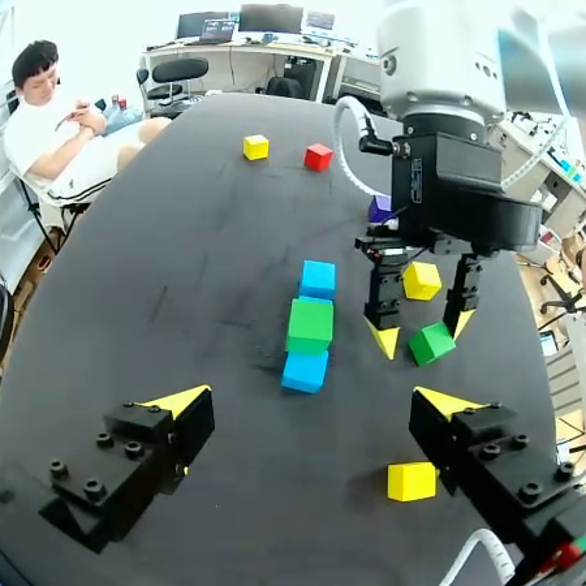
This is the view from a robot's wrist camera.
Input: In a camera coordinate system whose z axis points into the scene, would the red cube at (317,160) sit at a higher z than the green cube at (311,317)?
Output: yes
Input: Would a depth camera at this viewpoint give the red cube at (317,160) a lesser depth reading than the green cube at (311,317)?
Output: no
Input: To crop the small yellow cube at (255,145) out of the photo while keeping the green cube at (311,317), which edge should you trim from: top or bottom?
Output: top
